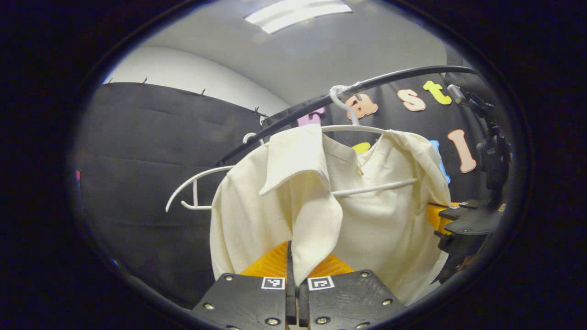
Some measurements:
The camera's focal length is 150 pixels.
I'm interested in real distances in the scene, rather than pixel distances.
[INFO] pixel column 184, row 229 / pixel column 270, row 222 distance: 768 mm
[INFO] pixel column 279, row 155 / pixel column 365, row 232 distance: 158 mm
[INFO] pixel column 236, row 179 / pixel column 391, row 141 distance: 226 mm
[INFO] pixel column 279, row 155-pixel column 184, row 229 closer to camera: pixel column 279, row 155
